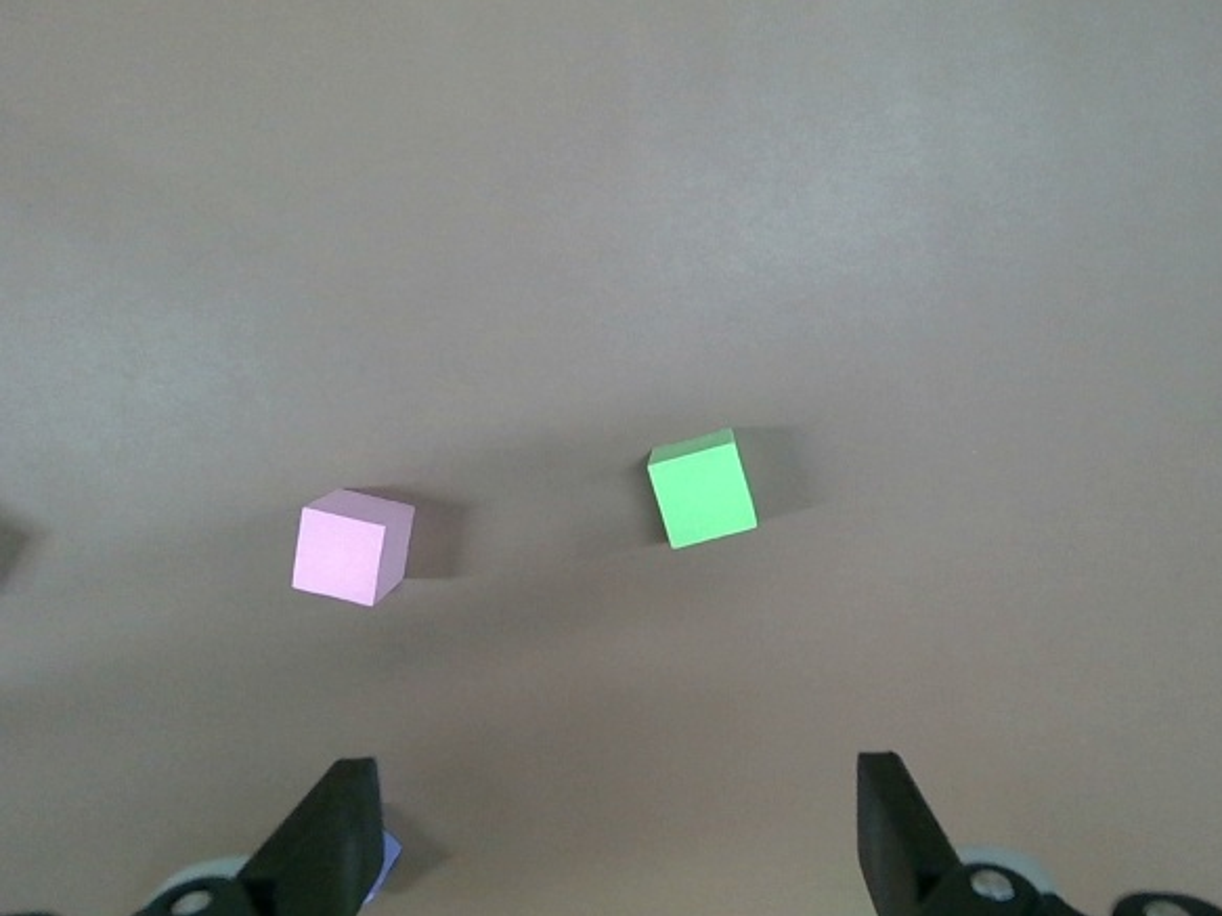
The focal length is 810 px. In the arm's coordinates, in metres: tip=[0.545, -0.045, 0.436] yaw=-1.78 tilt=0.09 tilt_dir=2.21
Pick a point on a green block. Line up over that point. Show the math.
Green block: at (701, 487)
Going straight down, the gripper lands at: (688, 454)
Offset right in the picture ≈ 0.009 m
Offset up in the picture ≈ -0.022 m
Picture right, in the arm's axes = (cos(yaw), sin(yaw)) = (cos(-1.78), sin(-1.78)) = (-0.208, -0.978)
Picture up, in the arm's axes = (-sin(yaw), cos(yaw)) = (0.978, -0.208)
Move = offset right · picture right + offset up · picture up = 0.009 · (-0.208, -0.978) + (-0.022) · (0.978, -0.208) = (-0.023, -0.004) m
Goal = tip + move = (0.545, -0.045) + (-0.023, -0.004) = (0.522, -0.049) m
Distance to move = √((-0.023)² + (-0.004)²) = 0.023 m
Lined up before moving (within 0.02 m)? 0.023 ≥ 0.02, so no
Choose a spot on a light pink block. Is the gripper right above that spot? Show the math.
Light pink block: at (351, 556)
Going straight down, the gripper lands at: (688, 454)
Offset right in the picture ≈ -0.232 m
Offset up in the picture ≈ -0.068 m
Picture right, in the arm's axes = (cos(yaw), sin(yaw)) = (cos(-1.78), sin(-1.78)) = (-0.208, -0.978)
Picture up, in the arm's axes = (-sin(yaw), cos(yaw)) = (0.978, -0.208)
Move = offset right · picture right + offset up · picture up = -0.232 · (-0.208, -0.978) + (-0.068) · (0.978, -0.208) = (-0.018, 0.241) m
Goal = tip + move = (0.545, -0.045) + (-0.018, 0.241) = (0.527, 0.196) m
Distance to move = √((-0.018)² + 0.241²) = 0.242 m
Lined up (within 0.02 m)? 0.242 ≥ 0.02, so no
